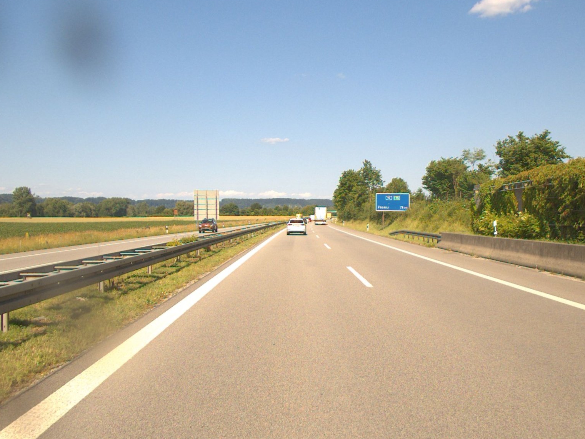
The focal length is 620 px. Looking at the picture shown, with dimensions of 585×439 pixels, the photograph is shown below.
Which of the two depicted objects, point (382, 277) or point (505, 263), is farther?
point (505, 263)

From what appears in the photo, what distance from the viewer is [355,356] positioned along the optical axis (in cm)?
691

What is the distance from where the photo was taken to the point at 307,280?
50.0ft

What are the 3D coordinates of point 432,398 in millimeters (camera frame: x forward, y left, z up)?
(5264, -1193, -1450)

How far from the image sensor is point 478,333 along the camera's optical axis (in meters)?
8.36

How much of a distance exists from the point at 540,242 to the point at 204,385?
17603 millimetres

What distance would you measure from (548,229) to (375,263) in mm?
7874

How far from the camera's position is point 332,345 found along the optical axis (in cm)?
753

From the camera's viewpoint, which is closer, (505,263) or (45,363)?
(45,363)

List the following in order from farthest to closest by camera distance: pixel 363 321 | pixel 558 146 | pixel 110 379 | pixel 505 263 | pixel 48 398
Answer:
pixel 558 146 > pixel 505 263 > pixel 363 321 > pixel 110 379 > pixel 48 398

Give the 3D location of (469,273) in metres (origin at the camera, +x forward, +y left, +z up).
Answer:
(17.63, -5.06, -1.47)

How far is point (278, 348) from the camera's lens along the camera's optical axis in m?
7.28

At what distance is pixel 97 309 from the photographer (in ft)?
32.2

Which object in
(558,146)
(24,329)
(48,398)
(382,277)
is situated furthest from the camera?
(558,146)

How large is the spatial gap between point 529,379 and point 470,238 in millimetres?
23921

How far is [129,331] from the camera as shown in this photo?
8.24m

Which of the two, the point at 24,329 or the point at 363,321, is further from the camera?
the point at 363,321

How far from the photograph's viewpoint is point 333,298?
464 inches

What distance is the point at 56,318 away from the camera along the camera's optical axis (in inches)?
355

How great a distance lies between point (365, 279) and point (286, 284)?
2.43 meters

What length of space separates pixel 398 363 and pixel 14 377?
147 inches

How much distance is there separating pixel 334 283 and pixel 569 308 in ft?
17.3

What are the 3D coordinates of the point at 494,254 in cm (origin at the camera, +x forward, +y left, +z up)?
(2498, -821, -135)
